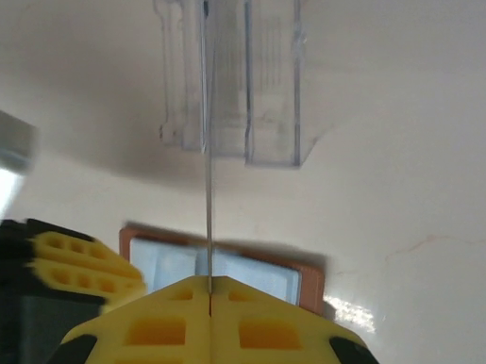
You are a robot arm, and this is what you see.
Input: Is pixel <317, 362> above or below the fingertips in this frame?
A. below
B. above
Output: A.
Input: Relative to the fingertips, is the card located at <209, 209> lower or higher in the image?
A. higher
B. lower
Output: A.
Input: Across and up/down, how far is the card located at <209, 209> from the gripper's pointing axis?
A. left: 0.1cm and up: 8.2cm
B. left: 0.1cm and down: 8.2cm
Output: B.
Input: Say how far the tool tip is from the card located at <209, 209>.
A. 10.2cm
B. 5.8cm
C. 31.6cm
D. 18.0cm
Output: D.
